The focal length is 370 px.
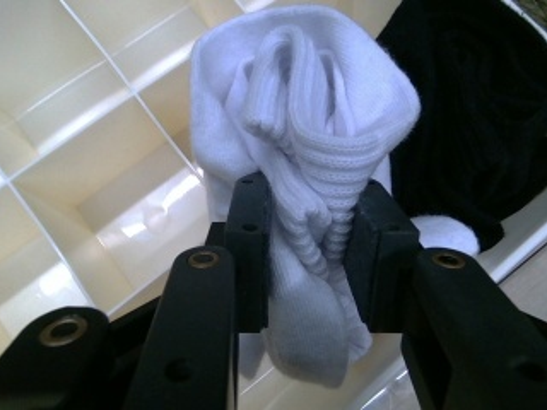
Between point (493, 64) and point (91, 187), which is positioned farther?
point (91, 187)

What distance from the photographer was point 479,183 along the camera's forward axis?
0.12 metres

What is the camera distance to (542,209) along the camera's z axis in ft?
0.37

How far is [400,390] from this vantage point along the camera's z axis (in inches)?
6.62

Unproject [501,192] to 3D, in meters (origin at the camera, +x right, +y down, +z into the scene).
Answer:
(0.076, -0.004, 0.122)

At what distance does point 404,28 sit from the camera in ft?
0.40

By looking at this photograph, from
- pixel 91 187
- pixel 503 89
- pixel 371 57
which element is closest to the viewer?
pixel 371 57

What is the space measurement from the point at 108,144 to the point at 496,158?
0.482ft

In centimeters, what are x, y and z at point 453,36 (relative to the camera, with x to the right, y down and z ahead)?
(6.2, -5.8, 12.6)

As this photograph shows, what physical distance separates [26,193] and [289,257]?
0.12 m

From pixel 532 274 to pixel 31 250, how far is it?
245 mm

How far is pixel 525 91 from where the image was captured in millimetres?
121

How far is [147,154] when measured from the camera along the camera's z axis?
18.8cm

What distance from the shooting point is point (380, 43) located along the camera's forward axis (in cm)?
12.6

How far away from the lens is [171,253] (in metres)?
0.18

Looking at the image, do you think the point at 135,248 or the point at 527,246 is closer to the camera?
the point at 527,246

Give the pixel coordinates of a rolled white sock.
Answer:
[306,128]

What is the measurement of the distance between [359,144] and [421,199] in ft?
0.18
